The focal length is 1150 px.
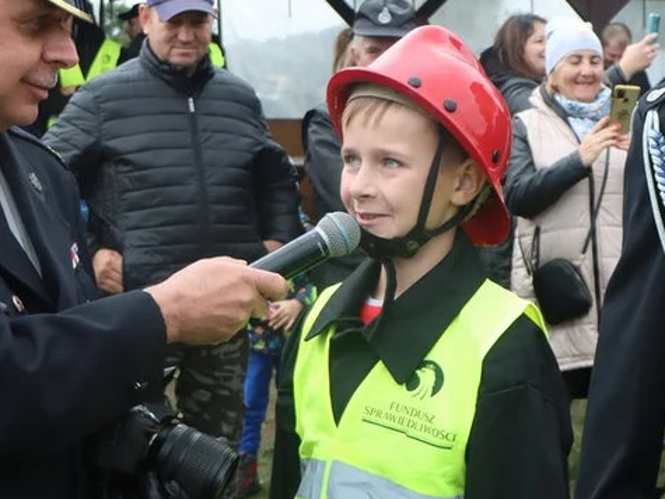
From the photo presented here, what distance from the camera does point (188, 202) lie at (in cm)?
400

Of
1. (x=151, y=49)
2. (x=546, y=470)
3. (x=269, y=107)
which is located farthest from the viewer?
(x=269, y=107)

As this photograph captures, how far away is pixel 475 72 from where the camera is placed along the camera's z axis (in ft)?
6.45

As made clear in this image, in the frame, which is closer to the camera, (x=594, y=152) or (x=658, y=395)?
(x=658, y=395)

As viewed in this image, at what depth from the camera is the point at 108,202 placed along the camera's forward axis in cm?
405

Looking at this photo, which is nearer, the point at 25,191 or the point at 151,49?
the point at 25,191

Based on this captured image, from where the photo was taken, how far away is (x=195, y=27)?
3.95m

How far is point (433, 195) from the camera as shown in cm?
194

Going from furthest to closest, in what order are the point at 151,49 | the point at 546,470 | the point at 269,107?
the point at 269,107 > the point at 151,49 > the point at 546,470

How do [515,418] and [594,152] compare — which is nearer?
[515,418]

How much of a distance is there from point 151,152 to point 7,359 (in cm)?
257

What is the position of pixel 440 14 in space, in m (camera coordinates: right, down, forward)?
(1.18, -2.56, 12.43)

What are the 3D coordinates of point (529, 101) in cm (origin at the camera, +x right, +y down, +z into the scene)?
(81, -61, 466)

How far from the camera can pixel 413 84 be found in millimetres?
1877

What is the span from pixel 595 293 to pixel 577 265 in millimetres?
144

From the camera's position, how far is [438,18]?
1249cm

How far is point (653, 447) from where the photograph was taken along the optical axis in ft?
6.76

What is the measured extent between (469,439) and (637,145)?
72 cm

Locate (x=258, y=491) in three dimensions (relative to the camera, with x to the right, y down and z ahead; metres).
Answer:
(-0.33, 1.08, 5.18)

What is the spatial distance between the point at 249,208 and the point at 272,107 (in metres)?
8.28

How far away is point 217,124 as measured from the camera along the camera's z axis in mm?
4038

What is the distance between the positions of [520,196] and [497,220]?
2.27m

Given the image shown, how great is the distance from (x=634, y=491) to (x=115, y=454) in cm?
97
